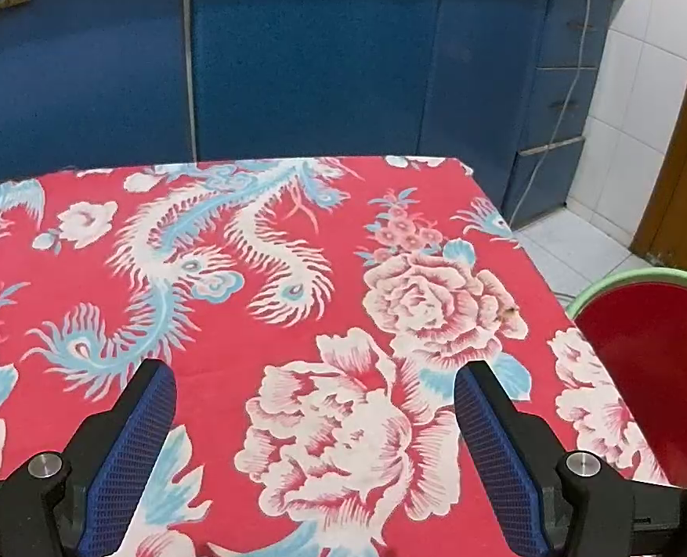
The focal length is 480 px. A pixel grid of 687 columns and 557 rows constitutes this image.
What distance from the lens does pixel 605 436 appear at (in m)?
0.25

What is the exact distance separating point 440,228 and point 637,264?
1257 millimetres

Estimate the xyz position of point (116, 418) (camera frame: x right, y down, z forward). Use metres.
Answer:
(-0.044, 0.029, 0.085)

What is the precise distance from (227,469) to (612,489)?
204 mm

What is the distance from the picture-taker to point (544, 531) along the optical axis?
6.7cm

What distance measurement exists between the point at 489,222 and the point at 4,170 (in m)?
0.60

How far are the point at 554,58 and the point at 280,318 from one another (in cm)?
111.7

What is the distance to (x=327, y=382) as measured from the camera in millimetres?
280

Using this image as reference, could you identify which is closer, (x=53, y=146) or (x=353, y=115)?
(x=53, y=146)

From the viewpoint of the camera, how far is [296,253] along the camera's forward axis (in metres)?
0.37

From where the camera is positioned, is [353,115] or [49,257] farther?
[353,115]

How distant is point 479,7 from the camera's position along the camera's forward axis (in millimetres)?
830

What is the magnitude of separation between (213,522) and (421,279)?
22.4 centimetres

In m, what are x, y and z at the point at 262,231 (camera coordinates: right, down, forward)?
(-0.067, -0.038, 0.391)

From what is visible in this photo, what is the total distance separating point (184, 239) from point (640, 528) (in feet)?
1.21

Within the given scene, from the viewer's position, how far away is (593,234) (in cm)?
144.4

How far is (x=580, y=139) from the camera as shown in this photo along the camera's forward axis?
1367 mm

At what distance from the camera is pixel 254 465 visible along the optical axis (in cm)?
23.6

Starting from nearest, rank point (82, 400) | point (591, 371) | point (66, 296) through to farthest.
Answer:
point (82, 400)
point (591, 371)
point (66, 296)

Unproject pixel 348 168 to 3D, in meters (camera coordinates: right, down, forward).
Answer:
(0.006, -0.112, 0.483)

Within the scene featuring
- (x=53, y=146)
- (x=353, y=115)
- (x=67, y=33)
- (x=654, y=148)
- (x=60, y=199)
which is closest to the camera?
(x=60, y=199)

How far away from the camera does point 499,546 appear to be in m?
0.20

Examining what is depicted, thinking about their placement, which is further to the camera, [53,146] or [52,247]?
[53,146]
